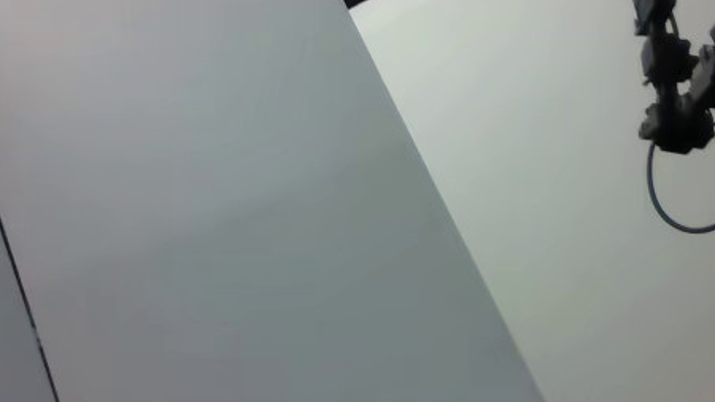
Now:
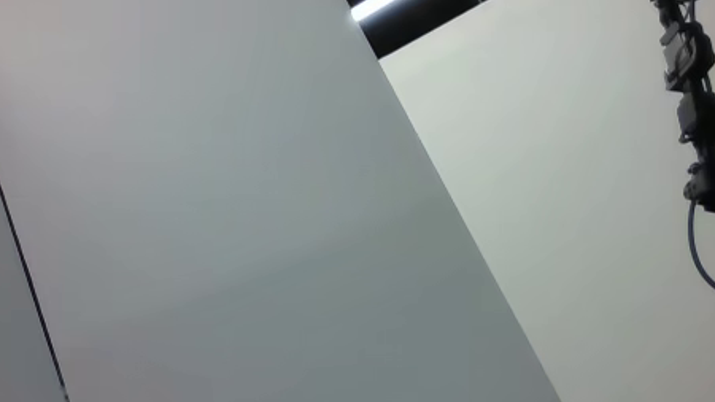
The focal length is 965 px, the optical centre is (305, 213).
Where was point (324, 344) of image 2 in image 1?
[292, 288]
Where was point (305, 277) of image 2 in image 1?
[275, 222]
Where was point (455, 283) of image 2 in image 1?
[421, 230]
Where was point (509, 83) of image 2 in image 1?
[485, 32]
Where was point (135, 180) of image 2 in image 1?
[106, 123]
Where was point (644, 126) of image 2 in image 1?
[616, 77]
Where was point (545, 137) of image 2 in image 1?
[519, 87]
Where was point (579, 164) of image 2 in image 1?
[551, 114]
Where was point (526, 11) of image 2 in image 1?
out of view
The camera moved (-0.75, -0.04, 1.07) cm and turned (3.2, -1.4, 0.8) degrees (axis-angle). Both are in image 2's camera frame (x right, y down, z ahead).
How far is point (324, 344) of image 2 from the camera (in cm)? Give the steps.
In image 1: (292, 288)
Lens distortion: small
Without the rotation = (292, 288) rotated by (-3.2, 1.4, -0.8) degrees = (317, 343)
Disparity in x = 317 - 324 = -7 px, too small to triangulate
Depth: about 92.9 cm
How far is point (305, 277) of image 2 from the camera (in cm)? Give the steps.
In image 1: (275, 222)
Lens distortion: small
Without the rotation = (275, 222) rotated by (-3.2, 1.4, -0.8) degrees = (299, 276)
Disparity in x = 299 - 305 = -6 px, too small to triangulate
Depth: about 95.6 cm
